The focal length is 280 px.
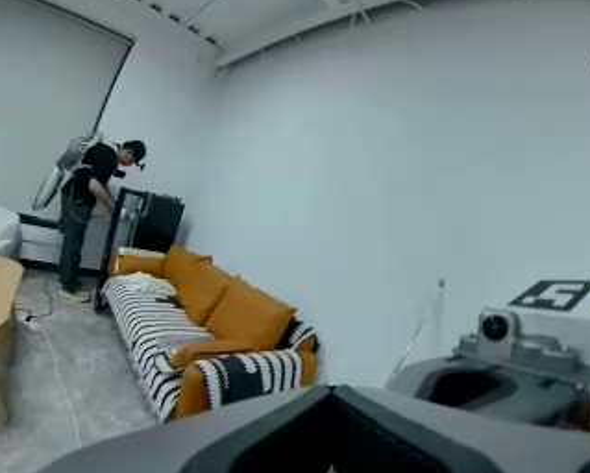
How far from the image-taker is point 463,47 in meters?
1.18

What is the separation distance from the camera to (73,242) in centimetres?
213.5

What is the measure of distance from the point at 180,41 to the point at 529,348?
3.86 meters

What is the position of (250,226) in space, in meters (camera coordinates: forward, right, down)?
(2.046, -0.325, -0.075)

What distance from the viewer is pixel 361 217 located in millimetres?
1404

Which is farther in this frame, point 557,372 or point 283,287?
point 283,287

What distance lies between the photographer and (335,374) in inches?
51.89

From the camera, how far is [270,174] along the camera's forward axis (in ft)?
6.59

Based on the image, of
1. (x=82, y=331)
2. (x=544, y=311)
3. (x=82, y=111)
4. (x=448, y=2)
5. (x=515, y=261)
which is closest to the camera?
(x=544, y=311)

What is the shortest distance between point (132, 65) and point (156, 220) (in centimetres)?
176.3

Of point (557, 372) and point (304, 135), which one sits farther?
point (304, 135)

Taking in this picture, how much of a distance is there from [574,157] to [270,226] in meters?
1.68

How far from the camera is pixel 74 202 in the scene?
206.1 centimetres

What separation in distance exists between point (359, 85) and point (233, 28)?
1893 millimetres

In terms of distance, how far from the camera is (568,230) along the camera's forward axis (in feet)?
2.48

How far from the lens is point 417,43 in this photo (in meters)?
1.38

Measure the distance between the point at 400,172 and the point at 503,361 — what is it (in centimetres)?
128.5

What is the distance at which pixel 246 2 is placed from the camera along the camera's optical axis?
2.12m

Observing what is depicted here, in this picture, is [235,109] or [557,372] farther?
[235,109]

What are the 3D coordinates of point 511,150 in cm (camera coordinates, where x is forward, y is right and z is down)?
(95.4, 89.2, -37.5)

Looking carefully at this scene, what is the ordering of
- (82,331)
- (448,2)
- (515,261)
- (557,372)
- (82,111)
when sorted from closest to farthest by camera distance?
(557,372)
(515,261)
(448,2)
(82,331)
(82,111)

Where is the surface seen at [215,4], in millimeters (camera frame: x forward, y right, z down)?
(2247, -799, -2219)

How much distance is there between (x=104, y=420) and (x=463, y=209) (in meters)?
1.92
